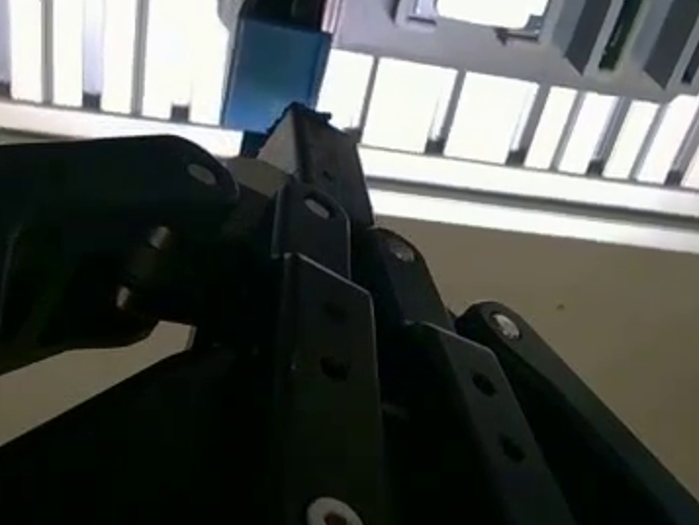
Prompt: depth from camera for point column 214, row 130
Give it in m. Answer in a sentence.
Response: As far as I can tell, point column 214, row 130 is 0.348 metres from the camera.

Prompt: What's the length of the vector from point column 106, row 128 to point column 318, row 335 in m? Answer in a sentence.
Response: The distance of point column 106, row 128 from point column 318, row 335 is about 0.283 metres.

Prompt: Say the depth of point column 459, row 212. Give it in m. Answer in a sentence.
Response: The distance from the camera to point column 459, row 212 comes out to 0.382 metres.

Prompt: If I'm looking through this camera, how far away is point column 106, row 128 in m? Tell me briefly.
Response: Point column 106, row 128 sits 0.343 metres from the camera.

